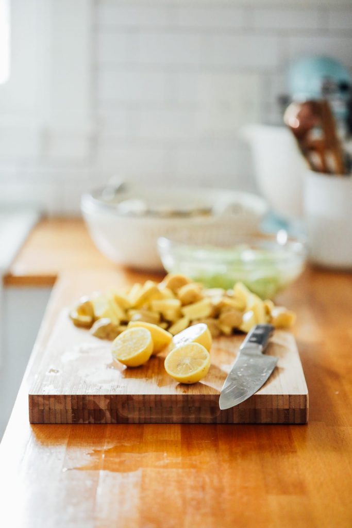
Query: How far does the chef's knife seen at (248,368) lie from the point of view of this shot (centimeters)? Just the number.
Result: 141.6
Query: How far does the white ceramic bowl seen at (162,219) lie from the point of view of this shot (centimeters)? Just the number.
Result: 200.8
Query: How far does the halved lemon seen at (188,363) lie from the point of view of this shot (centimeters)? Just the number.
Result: 137.0
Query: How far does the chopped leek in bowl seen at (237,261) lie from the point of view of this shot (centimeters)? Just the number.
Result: 182.6
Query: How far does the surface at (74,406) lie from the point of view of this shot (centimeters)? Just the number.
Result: 134.7
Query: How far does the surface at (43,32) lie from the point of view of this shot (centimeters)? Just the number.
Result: 251.8
